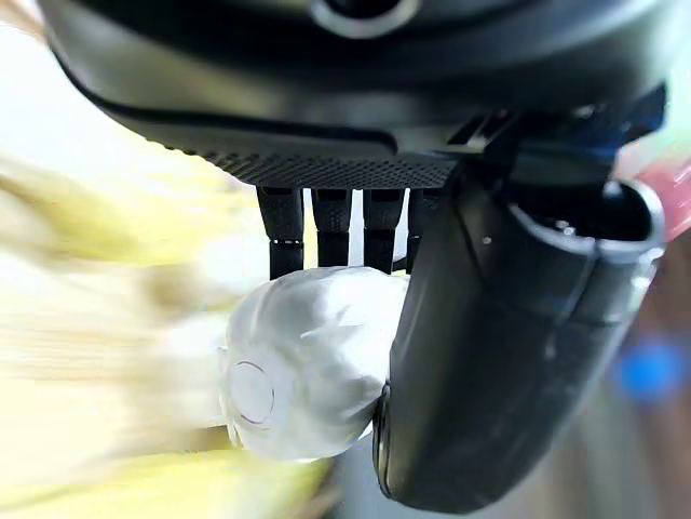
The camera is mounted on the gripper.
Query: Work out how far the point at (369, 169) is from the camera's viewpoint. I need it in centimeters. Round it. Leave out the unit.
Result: 8
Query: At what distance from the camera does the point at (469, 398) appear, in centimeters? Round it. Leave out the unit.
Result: 6
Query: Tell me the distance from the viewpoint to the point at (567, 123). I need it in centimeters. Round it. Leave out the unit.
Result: 5
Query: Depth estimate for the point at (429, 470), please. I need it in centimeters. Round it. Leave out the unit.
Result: 8
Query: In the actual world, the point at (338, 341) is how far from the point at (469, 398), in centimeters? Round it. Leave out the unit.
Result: 6
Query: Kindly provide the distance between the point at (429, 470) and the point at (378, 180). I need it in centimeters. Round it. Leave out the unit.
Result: 7
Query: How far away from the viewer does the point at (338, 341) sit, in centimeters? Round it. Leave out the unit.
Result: 11
